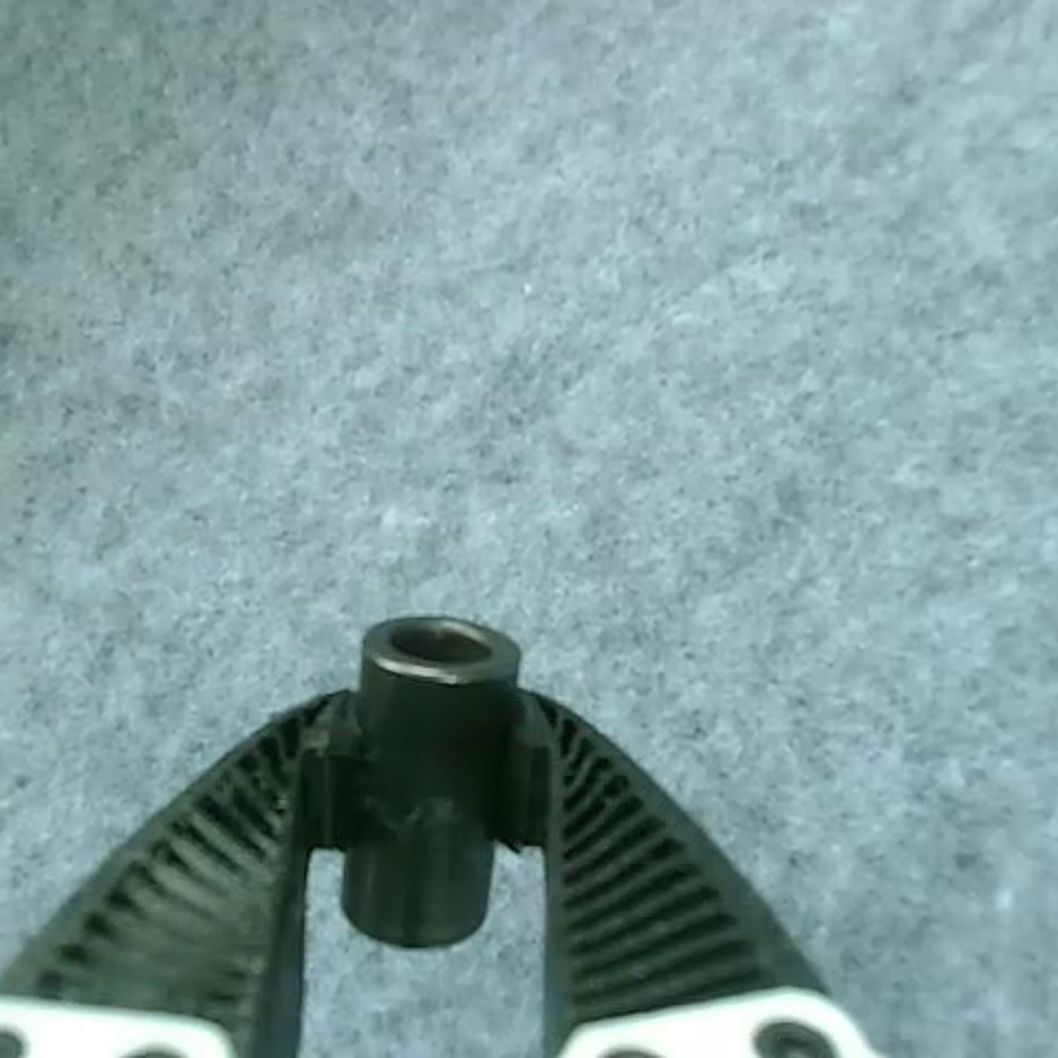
- estimated width of the sleeve located at column 419, row 838: 1.0 inches
- physical length of the sleeve located at column 419, row 838: 1.5 inches
